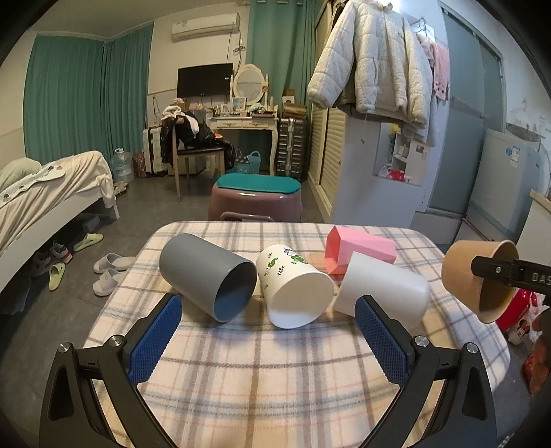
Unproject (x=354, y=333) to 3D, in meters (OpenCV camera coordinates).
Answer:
(0.097, 0.108, 0.203)

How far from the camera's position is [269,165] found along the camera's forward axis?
2340mm

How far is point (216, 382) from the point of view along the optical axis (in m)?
0.154

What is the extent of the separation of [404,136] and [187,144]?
1.657 m

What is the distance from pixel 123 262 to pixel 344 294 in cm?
115.7

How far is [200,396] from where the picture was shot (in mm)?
140

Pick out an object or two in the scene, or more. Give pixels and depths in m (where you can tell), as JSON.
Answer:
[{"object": "bed", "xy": [45, 193]}, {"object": "grey cup", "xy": [207, 272], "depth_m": 0.192}, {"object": "pink faceted cup", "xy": [358, 248]}, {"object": "checked tablecloth", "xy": [269, 372], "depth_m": 0.167}, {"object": "plain white cup", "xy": [386, 289], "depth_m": 0.181}]

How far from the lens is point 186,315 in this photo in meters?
0.216

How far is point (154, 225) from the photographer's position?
1.394 metres

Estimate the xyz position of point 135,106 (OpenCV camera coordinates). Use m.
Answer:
(-1.965, -1.931, 2.262)

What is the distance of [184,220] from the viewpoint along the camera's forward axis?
147.6cm

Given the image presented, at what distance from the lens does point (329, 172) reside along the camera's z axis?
1.541 metres

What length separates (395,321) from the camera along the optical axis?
77 millimetres

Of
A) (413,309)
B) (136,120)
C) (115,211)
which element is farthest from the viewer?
(136,120)

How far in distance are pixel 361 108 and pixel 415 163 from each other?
2.394 feet

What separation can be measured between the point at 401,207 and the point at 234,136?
6.264ft

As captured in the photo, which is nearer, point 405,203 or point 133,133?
point 405,203

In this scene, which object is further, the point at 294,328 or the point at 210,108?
the point at 210,108
